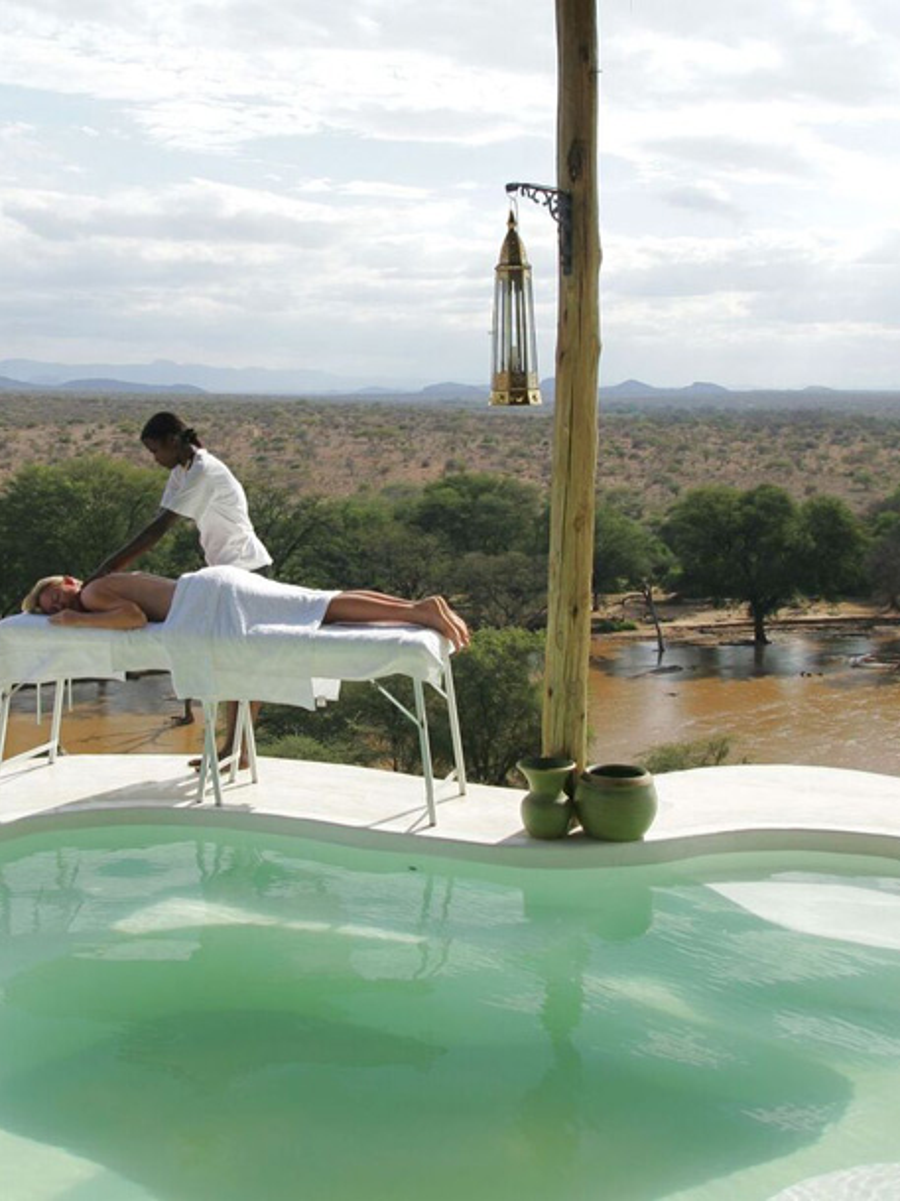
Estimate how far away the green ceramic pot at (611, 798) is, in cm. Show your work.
Edges: (574, 802), (658, 802)
Real size ~ 25.3 cm
Size in pixels = 658 - 574 = 84 px
Focal length ~ 1480 px
Distance from the camera = focal length * real size / size in pixels = 1480 * 25.3 / 84 = 445.8 cm
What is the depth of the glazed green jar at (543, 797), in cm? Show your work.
Edges: (546, 756), (546, 840)
Real size ~ 25.8 cm
Size in pixels = 840 - 756 = 84 px
Distance from the camera = focal length * real size / size in pixels = 1480 * 25.8 / 84 = 454.6 cm
